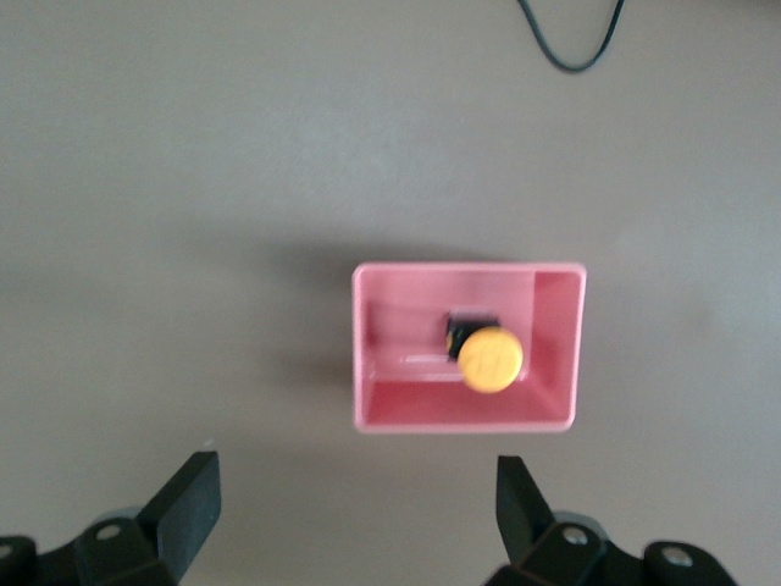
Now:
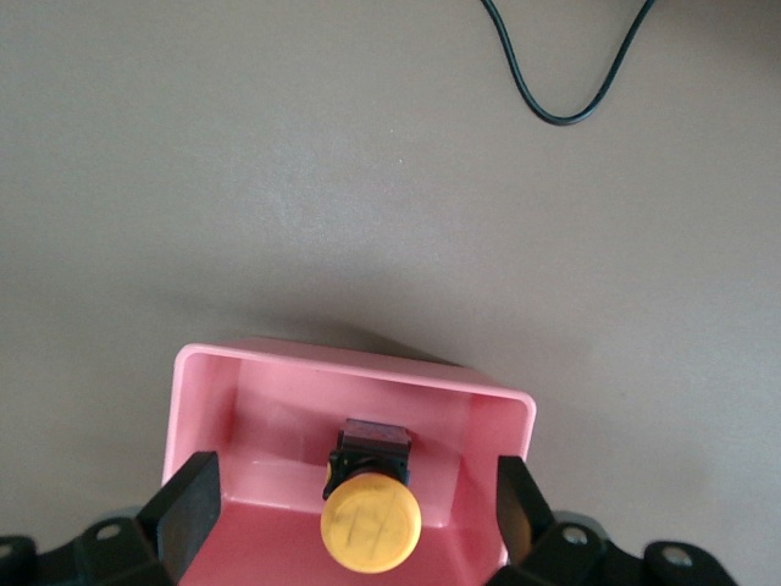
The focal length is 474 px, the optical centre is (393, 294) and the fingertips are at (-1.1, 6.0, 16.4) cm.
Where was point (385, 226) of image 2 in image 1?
[458, 169]
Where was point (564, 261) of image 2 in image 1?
[590, 176]
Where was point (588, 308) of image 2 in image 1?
[612, 207]
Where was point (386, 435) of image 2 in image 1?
[480, 315]
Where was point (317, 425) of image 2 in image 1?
[428, 320]
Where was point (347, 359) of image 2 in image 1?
[450, 262]
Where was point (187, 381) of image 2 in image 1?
[361, 288]
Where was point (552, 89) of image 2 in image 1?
[568, 46]
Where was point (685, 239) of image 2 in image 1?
[680, 148]
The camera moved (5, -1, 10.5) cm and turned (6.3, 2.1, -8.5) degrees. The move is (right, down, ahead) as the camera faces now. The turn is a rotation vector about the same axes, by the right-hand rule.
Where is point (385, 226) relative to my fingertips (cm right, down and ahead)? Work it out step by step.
Same point in image 1: (458, 169)
Lens distortion: small
Corrected for the turn = (458, 169) rotated by (-6.3, -2.1, 8.5) degrees = (453, 233)
Disparity in x = 453 - 385 = 68 px
Pixels from centre = 453 - 393 = 60 px
Depth = (focal length * move right - pixels from centre * move ahead) / disparity = (474 * 5 - 60 * 10.5) / 68 = (2370 - 630) / 68 = 1740 / 68 = 25.6 cm
Right of the camera = (x - centre x) * depth / focal length = (385 - 393) * 25.6 / 474 = -0.4 cm
Down from the camera = (y - centre y) * depth / focal length = (226 - 294) * 25.6 / 474 = -3.7 cm
Offset = (right, down, depth) - fingertips = (-0.4, -3.7, 25.6) - (-1.1, 6.0, 16.4) = (0.7, -9.7, 9.2) cm
Would the fingertips close on that exact spot? no
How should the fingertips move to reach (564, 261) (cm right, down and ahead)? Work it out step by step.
Same point in image 1: (590, 176)
Lens distortion: small, but the point shifts too little to triangulate reliably
Estimated depth: about 26.4 cm
Right of the camera = (x - centre x) * depth / focal length = (564 - 393) * 26.4 / 474 = 9.5 cm
Down from the camera = (y - centre y) * depth / focal length = (261 - 294) * 26.4 / 474 = -1.8 cm
Offset = (right, down, depth) - fingertips = (9.5, -1.8, 26.4) - (-1.1, 6.0, 16.4) = (10.6, -7.8, 10.0) cm
Would the fingertips close on that exact spot? no
